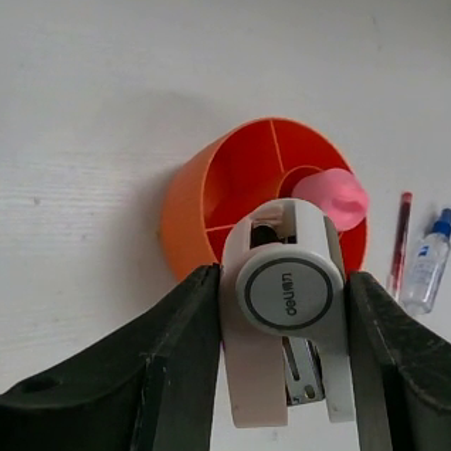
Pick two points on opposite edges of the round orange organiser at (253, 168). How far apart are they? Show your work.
Real size ~ 14.5 cm
Edge pixels: (160, 240), (317, 132)
Size in the image = sqrt((317 - 160)**2 + (240 - 132)**2) = 191 px
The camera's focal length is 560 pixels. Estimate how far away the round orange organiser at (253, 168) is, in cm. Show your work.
Depth = focal length * real size / size in the image = 560 * 14.5 / 191 = 42.5 cm
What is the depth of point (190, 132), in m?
0.47
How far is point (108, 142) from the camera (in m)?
0.43
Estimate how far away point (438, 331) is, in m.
0.62
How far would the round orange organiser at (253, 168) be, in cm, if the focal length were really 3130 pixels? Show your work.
Depth = focal length * real size / size in the image = 3130 * 14.5 / 191 = 237.6 cm
